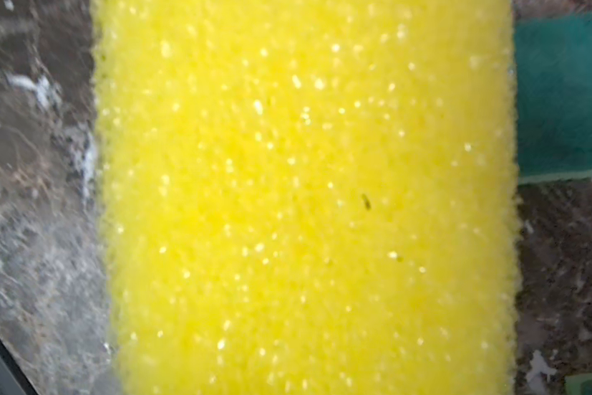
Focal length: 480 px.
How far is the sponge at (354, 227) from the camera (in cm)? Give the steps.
Physical size: about 7.3 cm
Edge pixels: (103, 237), (516, 222)
Size in the image = sqrt((516 - 103)^2 + (237 - 222)^2) = 413 px
Distance from the camera = focal length * physical size / size in the image = 480 * 7.3 / 413 = 8.5 cm
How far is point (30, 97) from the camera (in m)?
0.252
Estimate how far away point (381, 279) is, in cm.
7.9
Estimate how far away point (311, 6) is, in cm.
7.8
